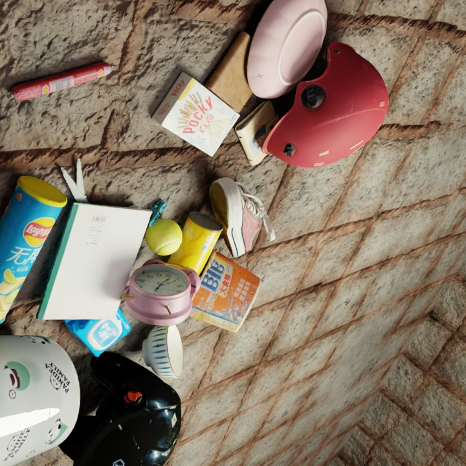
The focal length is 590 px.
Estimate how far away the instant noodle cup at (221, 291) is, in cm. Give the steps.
Endpoints: (237, 263), (212, 325)
Physical size ≈ 13.3 cm
Apparent size = √((237 - 212)² + (325 - 263)²) = 67 px
Distance = focal length · physical size / apparent size = 590 · 13.3 / 67 = 117.1 cm
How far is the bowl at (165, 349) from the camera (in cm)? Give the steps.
Endpoints: (165, 326), (165, 380)
Physical size ≈ 11.4 cm
Apparent size = 380 - 326 = 54 px
Distance = focal length · physical size / apparent size = 590 · 11.4 / 54 = 124.6 cm
